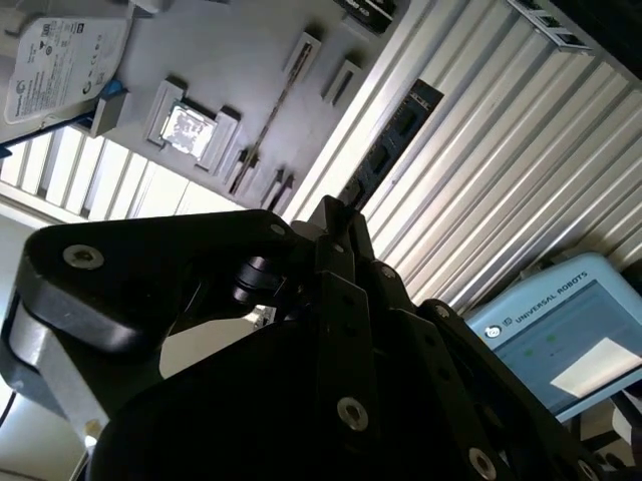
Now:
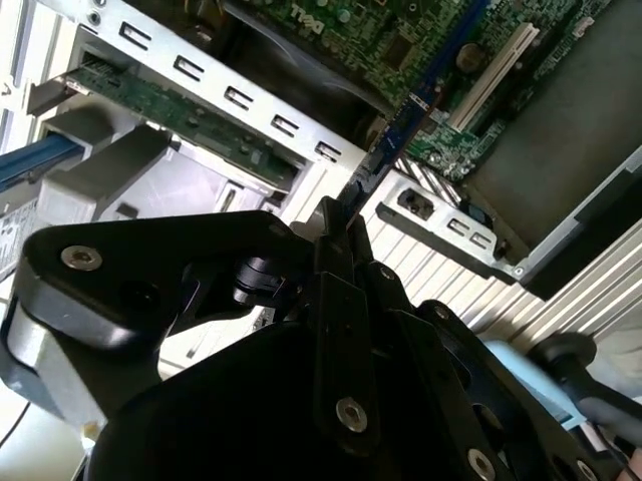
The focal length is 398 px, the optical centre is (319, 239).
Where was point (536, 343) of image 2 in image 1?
[627, 264]
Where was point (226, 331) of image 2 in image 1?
hidden
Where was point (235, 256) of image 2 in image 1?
on the gripper
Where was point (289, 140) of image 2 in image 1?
out of view
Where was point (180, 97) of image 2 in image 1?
out of view
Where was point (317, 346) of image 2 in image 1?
on the gripper
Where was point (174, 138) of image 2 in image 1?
out of view
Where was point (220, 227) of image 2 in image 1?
on the gripper
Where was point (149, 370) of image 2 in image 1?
on the gripper
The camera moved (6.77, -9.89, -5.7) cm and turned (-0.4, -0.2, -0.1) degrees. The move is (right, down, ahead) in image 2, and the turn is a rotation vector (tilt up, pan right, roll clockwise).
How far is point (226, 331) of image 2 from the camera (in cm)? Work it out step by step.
Match in image 1: hidden, so can't triangulate
Depth ~ 45.7 cm
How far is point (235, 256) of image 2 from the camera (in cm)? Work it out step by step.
Match in image 1: it moves with the camera, so can't triangulate
Depth ~ 9.7 cm
